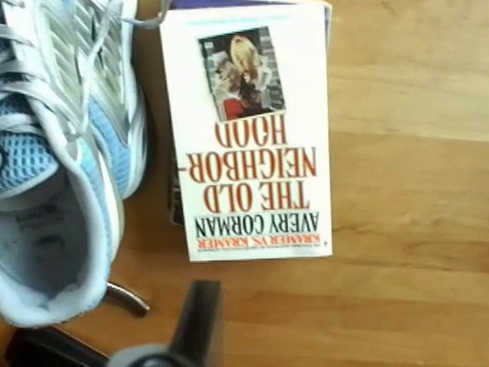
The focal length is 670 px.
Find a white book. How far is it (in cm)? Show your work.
Location: (245, 40)
Edge pixels: (172, 125), (327, 123)
Apparent size = √((327 − 172)² + (125 − 123)²) = 155 px
Physical size ≈ 10.5 cm
Depth = focal length × physical size ÷ apparent size = 670 × 10.5 ÷ 155 = 45.4 cm
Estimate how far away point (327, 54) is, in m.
0.479
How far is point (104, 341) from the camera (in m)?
0.588
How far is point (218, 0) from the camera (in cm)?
43.8
